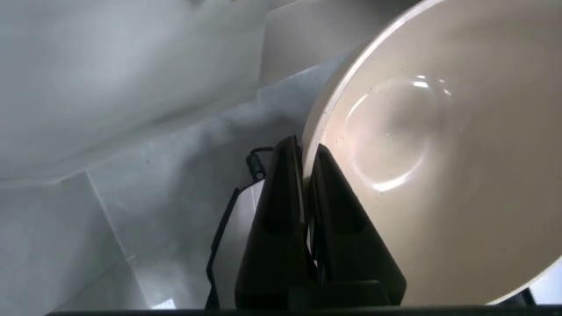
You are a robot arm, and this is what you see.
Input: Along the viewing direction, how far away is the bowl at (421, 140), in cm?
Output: Around 18.6 cm.
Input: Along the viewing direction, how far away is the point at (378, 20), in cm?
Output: Around 66.3 cm.
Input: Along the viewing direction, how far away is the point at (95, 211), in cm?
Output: Around 63.6 cm.
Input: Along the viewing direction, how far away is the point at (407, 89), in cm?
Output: Around 17.0 cm.
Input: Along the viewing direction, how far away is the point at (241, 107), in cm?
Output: Around 70.6 cm.
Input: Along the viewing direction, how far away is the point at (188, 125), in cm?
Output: Around 67.4 cm.
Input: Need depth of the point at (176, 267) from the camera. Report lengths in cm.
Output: Around 70.3 cm.
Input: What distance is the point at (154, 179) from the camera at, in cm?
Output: Around 68.1 cm.
